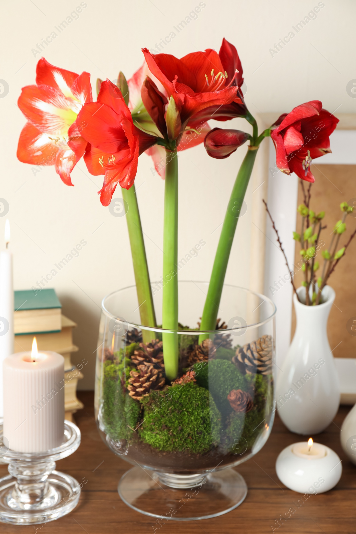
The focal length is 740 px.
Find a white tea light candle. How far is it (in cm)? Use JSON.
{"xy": [308, 468], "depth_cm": 95.8}
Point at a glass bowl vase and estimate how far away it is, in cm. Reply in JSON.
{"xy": [187, 405], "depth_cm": 87.4}
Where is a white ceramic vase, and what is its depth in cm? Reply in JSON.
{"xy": [309, 371], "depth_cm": 108.4}
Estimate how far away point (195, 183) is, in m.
1.18
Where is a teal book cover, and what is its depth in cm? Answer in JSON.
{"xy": [35, 299], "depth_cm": 111.9}
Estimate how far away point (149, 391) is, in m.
0.89
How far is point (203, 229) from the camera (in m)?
1.19
